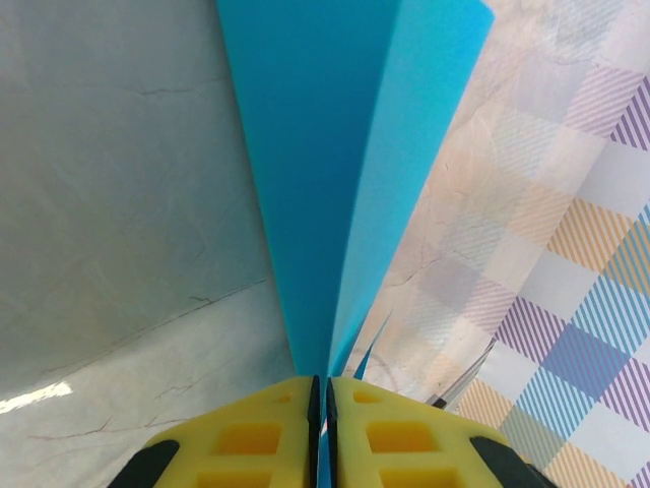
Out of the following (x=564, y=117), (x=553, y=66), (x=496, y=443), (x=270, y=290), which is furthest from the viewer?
(x=564, y=117)

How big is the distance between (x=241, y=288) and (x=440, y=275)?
0.164 meters

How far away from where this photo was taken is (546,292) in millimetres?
613

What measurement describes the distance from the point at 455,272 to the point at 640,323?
0.457 m

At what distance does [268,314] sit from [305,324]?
15mm

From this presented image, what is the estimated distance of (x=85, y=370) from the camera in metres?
0.084

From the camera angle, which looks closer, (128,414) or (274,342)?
(128,414)

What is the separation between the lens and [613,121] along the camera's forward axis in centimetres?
46.2

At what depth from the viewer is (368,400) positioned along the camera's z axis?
0.077 meters

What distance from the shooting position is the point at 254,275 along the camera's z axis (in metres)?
0.110

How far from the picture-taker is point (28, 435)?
8.1 centimetres

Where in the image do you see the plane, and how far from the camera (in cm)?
[325,153], 8.9 cm

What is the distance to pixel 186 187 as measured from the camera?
0.264 ft

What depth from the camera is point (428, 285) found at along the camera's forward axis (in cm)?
23.5

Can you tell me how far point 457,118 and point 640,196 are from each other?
52.7 cm

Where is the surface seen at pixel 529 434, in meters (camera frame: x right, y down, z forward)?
(0.352, 0.316, 0.659)

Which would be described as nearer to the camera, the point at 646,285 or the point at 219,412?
the point at 219,412

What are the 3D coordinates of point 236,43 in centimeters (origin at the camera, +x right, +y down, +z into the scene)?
(-1.5, -3.7, 7.2)
